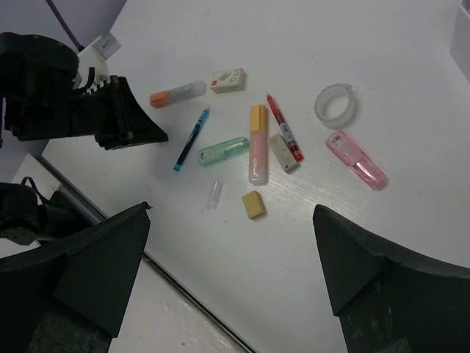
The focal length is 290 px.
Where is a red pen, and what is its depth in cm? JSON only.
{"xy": [292, 145], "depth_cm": 38.2}
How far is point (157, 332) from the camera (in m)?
0.405
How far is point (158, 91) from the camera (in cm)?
55.3
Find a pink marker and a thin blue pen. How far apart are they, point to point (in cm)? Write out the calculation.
Pink marker: at (341, 145), depth ≈ 34.7 cm
Thin blue pen: at (204, 114), depth ≈ 47.8 cm
Difference across the image ≈ 19.3 cm
Depth difference = 47.8 - 34.7 = 13.1 cm
Straight-line distance = √(difference across the image² + depth difference²) = √(19.3² + 13.1²) = 23.3 cm
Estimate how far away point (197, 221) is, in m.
0.429
